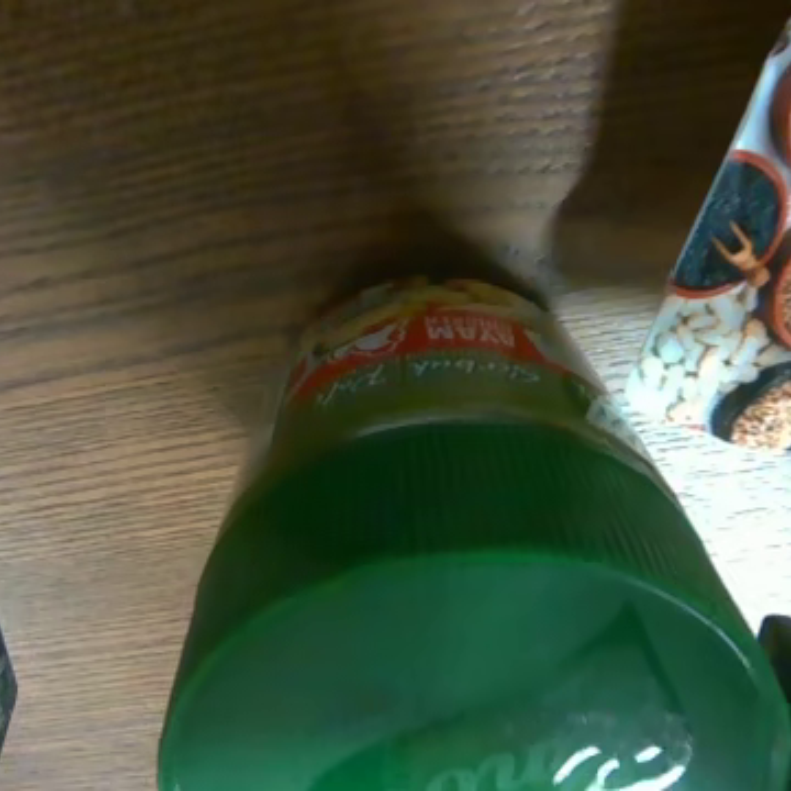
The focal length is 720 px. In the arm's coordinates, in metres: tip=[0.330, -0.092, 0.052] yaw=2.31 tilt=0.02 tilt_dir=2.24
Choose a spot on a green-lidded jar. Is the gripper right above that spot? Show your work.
Green-lidded jar: pixel (471, 633)
Going straight down, the gripper lands at: (380, 435)
Gap right in the picture ≈ 0.007 m
Gap up in the picture ≈ 0.024 m (as if seen from straight overhead; perspective puts the point's pixel below the landing spot)
Picture right, in the arm's axes = (cos(yaw), sin(yaw)) = (cos(2.31), sin(2.31)) = (-0.674, 0.739)
Picture up, in the arm's axes = (-sin(yaw), cos(yaw)) = (-0.739, -0.674)
Move = gap right × picture right + gap up × picture up = 0.007 × (-0.674, 0.739) + 0.024 × (-0.739, -0.674) = (-0.022, -0.011) m
New position = tip + move = (0.330, -0.092) + (-0.022, -0.011) = (0.308, -0.103) m
Distance to move = √((-0.022)² + (-0.011)²) = 0.025 m
Lined up (within 0.02 m)? 0.025 ≥ 0.02, so no
